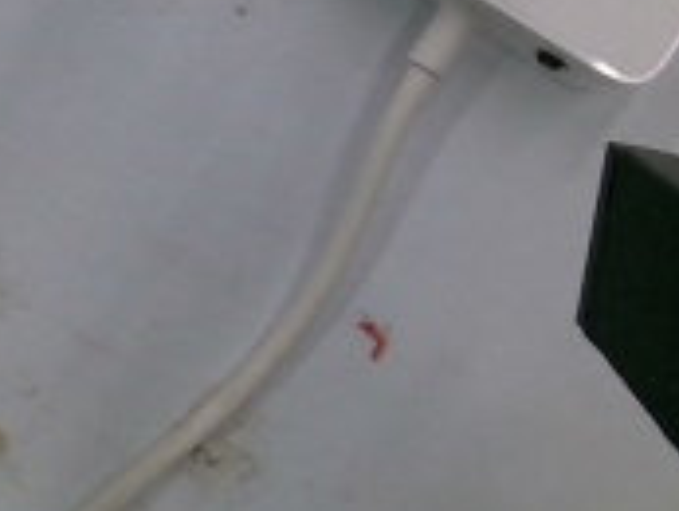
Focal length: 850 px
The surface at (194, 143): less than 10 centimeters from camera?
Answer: no
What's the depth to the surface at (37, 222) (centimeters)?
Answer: approx. 22.3 centimeters
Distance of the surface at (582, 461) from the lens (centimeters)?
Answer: approx. 24.4 centimeters
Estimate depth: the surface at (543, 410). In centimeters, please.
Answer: approx. 24.1 centimeters
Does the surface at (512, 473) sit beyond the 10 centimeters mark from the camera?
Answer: yes
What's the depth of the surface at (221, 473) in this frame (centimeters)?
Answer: approx. 23.8 centimeters
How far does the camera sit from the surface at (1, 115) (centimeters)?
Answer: approx. 21.8 centimeters
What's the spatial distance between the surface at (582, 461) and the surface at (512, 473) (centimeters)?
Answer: approx. 1.9 centimeters
